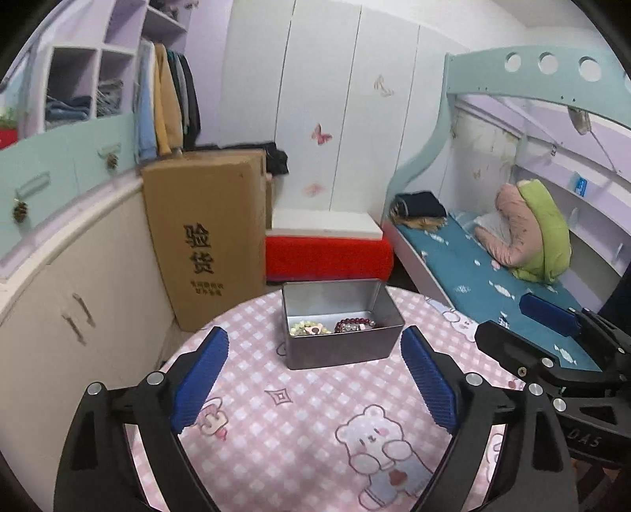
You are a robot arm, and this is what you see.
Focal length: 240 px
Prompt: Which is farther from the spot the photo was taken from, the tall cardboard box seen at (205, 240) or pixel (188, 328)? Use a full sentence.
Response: Seen from the camera, of the tall cardboard box seen at (205, 240) and pixel (188, 328) the further one is pixel (188, 328).

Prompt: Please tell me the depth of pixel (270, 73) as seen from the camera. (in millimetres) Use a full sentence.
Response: From the lens, pixel (270, 73) is about 1091 millimetres away.

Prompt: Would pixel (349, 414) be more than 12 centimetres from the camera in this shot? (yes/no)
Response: Yes

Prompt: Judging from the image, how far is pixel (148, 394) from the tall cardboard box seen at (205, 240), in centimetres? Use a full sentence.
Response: The tall cardboard box seen at (205, 240) lies at a distance from pixel (148, 394) of about 90 centimetres.

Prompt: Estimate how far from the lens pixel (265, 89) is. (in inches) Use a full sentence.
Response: From the lens, pixel (265, 89) is about 45 inches away.

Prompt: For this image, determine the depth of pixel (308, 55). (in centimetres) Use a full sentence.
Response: Pixel (308, 55) is at a depth of 105 centimetres.

